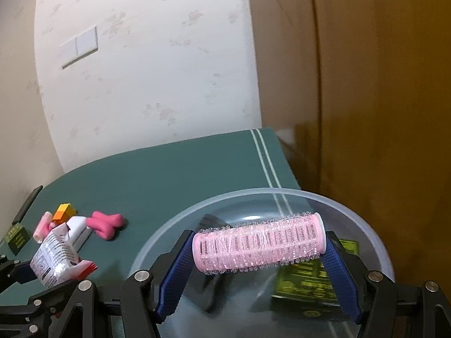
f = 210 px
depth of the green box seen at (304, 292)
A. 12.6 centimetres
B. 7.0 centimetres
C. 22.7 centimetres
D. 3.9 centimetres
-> A. 12.6 centimetres
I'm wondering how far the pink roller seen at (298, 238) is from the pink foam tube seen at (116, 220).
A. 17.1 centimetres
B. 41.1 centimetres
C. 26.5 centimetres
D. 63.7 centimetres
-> C. 26.5 centimetres
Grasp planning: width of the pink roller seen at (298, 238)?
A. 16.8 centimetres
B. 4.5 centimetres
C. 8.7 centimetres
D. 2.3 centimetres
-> D. 2.3 centimetres
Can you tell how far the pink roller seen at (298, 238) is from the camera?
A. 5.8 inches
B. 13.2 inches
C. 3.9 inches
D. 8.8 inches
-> C. 3.9 inches
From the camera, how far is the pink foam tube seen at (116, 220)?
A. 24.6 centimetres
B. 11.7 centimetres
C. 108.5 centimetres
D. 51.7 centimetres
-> A. 24.6 centimetres
